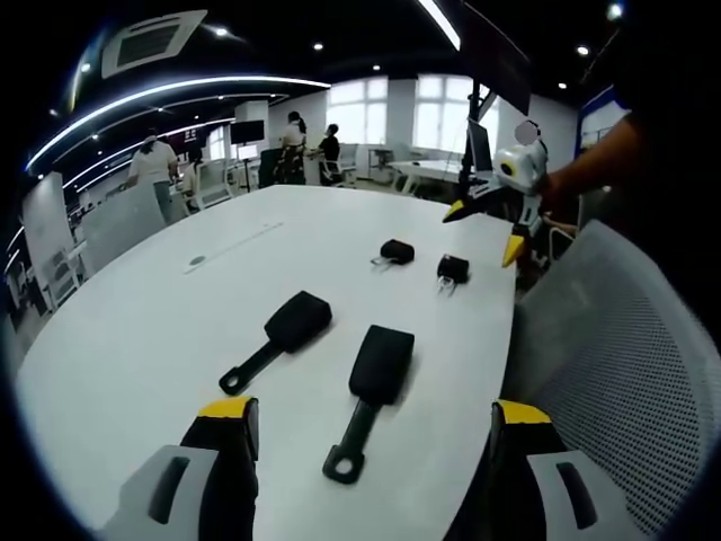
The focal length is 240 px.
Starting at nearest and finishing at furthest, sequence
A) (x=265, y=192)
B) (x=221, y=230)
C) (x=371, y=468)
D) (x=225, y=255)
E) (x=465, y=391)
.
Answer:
(x=371, y=468) → (x=465, y=391) → (x=225, y=255) → (x=221, y=230) → (x=265, y=192)

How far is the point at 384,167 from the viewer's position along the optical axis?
432.8 centimetres

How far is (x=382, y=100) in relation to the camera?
3659mm

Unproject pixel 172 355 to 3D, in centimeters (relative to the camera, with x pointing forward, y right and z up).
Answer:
(22.2, -26.2, -8.9)

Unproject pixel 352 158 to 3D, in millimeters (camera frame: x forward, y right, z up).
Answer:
(4203, -403, 2551)

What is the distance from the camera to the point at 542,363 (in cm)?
20.2

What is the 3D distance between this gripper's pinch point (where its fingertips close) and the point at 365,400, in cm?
9.1

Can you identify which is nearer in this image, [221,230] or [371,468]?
[371,468]

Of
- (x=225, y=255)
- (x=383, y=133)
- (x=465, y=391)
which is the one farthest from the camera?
(x=383, y=133)

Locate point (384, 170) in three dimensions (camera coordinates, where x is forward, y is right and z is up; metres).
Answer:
(4.364, 0.245, 2.339)

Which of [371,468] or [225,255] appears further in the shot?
[225,255]

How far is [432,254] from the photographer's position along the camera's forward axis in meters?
0.444

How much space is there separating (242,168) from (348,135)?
2.311 m

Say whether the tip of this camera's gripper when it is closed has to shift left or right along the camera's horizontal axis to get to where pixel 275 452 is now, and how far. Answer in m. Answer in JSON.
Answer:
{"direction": "left", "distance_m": 0.086}

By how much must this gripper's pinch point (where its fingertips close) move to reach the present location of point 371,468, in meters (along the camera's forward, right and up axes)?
(0.035, -0.005, -0.085)

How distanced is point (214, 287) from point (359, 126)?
507.7 centimetres

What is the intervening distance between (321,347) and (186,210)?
9.431ft

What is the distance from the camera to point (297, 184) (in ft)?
9.696

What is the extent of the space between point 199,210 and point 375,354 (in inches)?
108.15

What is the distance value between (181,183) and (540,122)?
5.140m

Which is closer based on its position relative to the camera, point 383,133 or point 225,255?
point 225,255

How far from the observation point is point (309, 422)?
183mm

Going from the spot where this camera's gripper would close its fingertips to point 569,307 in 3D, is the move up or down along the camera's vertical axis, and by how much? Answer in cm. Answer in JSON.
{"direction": "up", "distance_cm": 3.6}

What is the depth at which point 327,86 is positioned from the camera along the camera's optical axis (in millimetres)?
3879

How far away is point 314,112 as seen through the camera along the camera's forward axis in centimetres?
440.5

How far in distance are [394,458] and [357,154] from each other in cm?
517.2

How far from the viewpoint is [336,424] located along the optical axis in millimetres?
183
